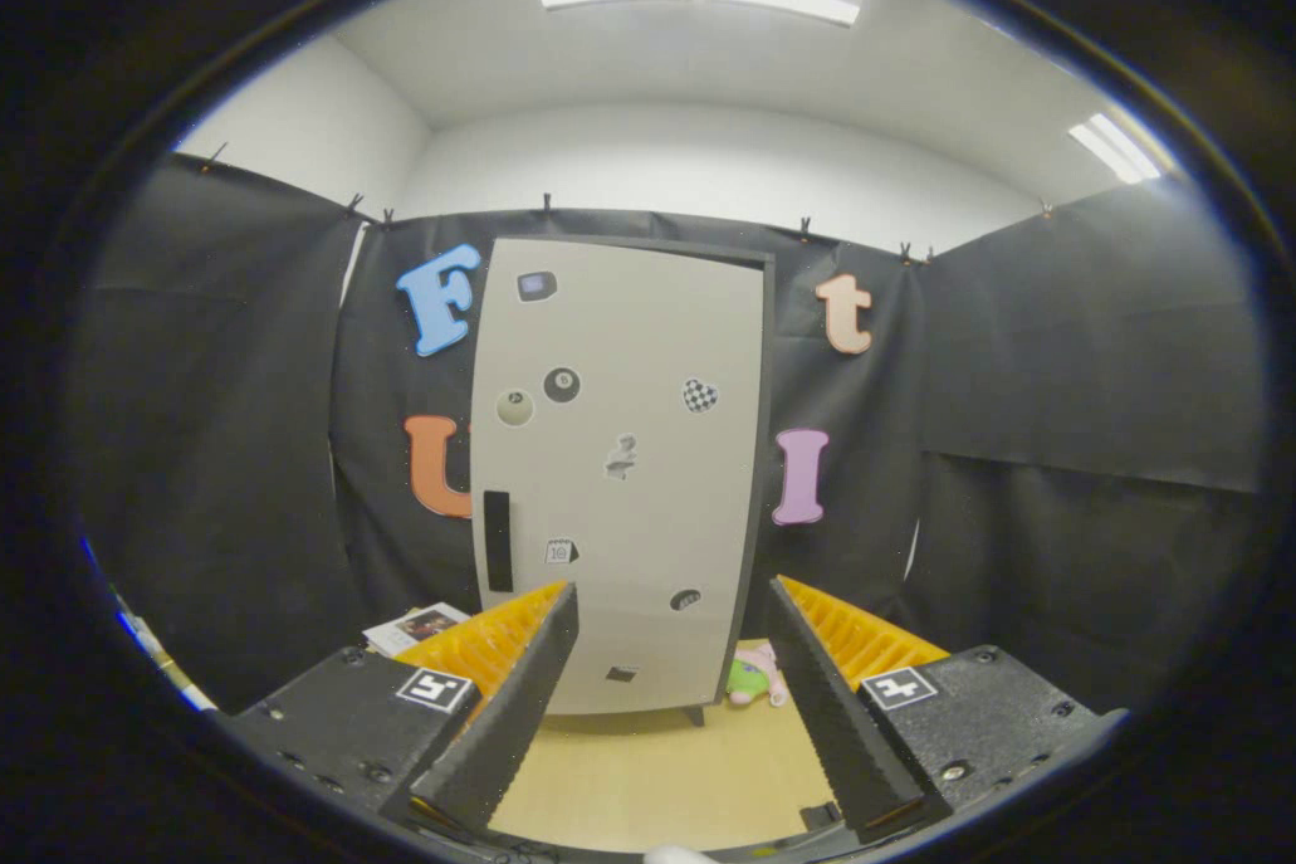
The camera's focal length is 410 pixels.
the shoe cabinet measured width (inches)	14.7
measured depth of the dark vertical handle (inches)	19.0
